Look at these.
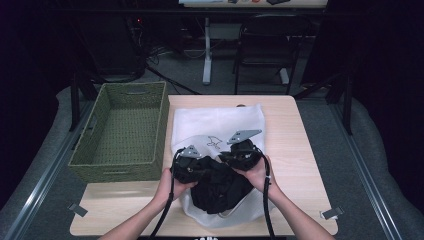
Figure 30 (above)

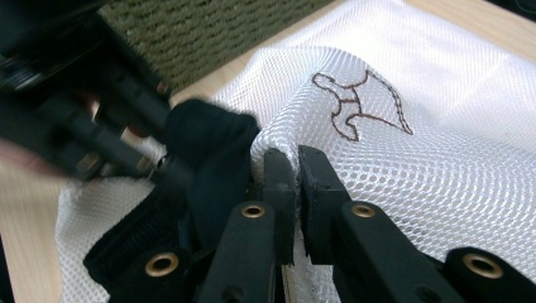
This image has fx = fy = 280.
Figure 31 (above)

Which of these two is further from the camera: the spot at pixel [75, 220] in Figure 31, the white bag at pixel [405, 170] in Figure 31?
The spot at pixel [75, 220] in Figure 31
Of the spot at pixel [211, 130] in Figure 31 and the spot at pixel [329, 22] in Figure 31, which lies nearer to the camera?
The spot at pixel [211, 130] in Figure 31
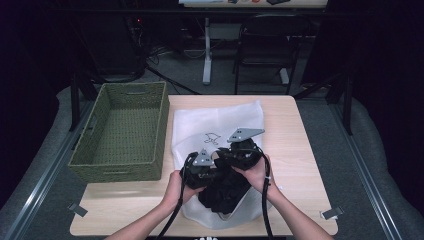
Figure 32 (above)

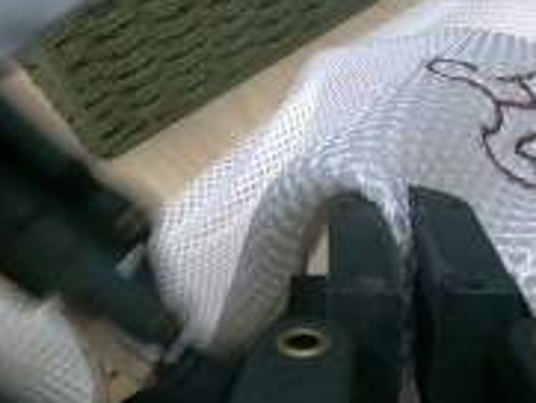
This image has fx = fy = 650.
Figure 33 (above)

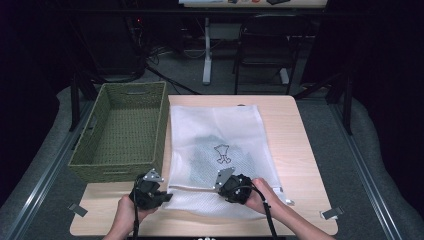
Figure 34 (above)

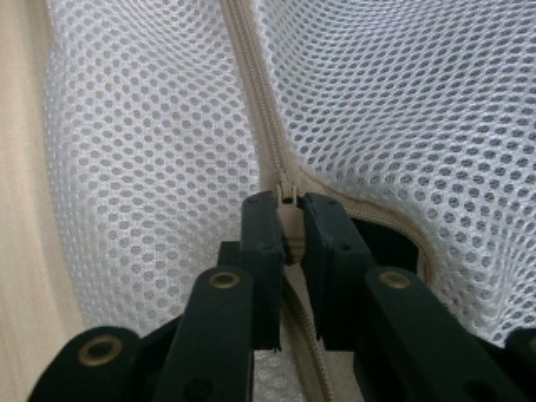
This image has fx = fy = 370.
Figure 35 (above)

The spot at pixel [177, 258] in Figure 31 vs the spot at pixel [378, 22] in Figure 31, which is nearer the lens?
The spot at pixel [177, 258] in Figure 31
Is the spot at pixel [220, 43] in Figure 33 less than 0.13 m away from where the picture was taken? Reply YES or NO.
NO
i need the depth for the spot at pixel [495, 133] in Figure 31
0.260 m
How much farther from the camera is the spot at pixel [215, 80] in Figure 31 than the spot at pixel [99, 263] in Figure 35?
0.208 m
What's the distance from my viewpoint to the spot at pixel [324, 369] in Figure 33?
0.067 m
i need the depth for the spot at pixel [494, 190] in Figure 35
0.119 m
